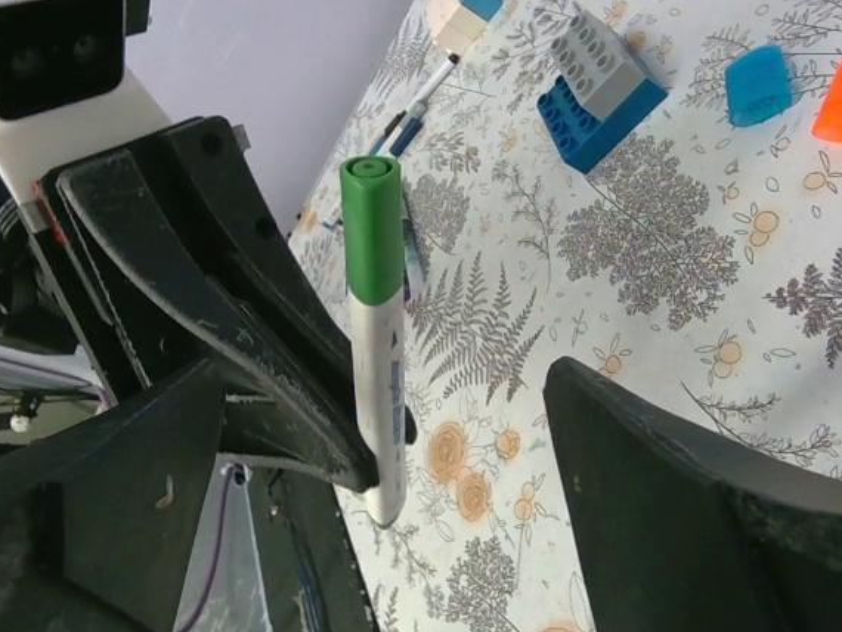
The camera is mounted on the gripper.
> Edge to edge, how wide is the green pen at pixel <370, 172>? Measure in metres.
0.012 metres
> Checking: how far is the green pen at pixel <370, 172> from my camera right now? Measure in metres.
0.124 metres
